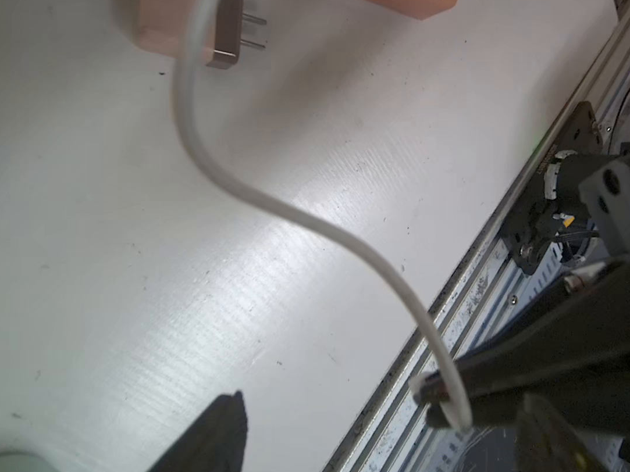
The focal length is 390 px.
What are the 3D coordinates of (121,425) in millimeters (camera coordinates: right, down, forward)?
(-99, 92, 238)

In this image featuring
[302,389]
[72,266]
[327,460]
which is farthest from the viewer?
[327,460]

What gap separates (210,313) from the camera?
0.813 feet

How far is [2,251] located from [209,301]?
94 millimetres

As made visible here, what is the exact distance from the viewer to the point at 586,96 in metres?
0.400

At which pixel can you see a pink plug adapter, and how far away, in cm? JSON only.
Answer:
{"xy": [180, 7], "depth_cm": 18.9}

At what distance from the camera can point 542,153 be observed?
37.7cm

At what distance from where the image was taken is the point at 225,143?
233 millimetres

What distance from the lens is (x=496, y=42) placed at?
319 mm

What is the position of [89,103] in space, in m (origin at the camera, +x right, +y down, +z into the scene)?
(-0.106, -0.061, 0.203)

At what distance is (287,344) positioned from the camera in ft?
0.901

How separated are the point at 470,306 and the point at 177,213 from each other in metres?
0.265

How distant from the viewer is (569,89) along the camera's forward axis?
384 mm

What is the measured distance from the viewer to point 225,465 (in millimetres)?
94

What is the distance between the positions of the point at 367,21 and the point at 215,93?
0.115 m

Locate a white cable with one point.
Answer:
[188, 122]

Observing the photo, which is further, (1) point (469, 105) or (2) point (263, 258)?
(1) point (469, 105)

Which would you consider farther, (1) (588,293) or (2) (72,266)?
(2) (72,266)

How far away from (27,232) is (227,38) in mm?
125
